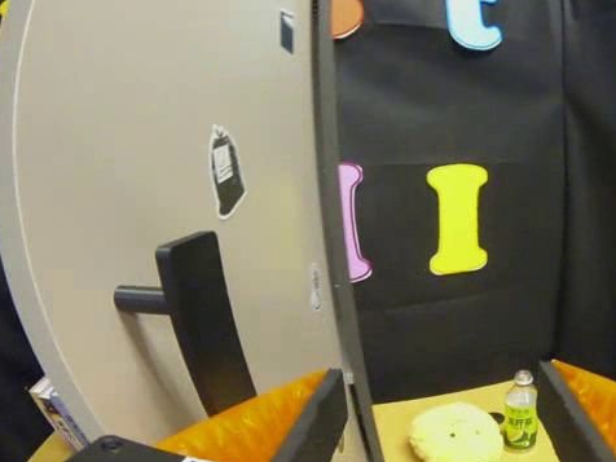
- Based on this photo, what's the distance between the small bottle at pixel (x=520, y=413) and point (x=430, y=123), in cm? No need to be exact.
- 71 centimetres
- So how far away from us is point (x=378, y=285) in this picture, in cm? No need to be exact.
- 96 centimetres
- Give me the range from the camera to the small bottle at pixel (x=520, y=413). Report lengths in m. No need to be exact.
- 0.55 metres
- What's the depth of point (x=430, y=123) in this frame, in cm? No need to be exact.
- 90 centimetres
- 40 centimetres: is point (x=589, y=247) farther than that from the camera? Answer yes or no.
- Yes
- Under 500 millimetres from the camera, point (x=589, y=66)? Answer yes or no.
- No
